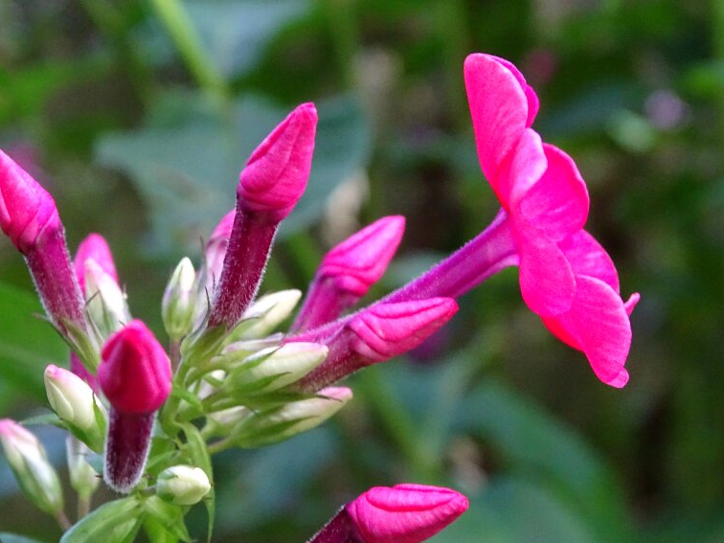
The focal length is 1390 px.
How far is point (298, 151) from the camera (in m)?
0.111
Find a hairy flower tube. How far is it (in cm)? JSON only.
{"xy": [132, 400], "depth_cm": 10.4}
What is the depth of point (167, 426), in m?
0.118
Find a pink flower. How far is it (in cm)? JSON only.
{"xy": [548, 220], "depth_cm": 11.4}
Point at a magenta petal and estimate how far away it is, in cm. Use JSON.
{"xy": [495, 111], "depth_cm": 10.9}
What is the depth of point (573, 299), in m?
0.113
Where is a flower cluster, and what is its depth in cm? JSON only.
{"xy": [288, 366], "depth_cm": 11.8}
